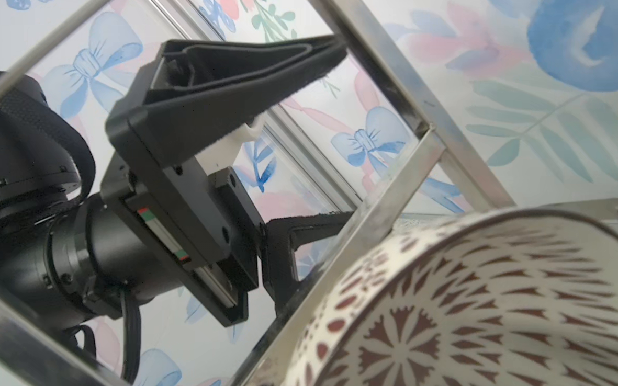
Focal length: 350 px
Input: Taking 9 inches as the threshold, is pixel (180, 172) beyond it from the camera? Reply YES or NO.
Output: NO
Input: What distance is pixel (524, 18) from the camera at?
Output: about 8.2 inches
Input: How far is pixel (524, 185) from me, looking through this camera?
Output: about 11.6 inches
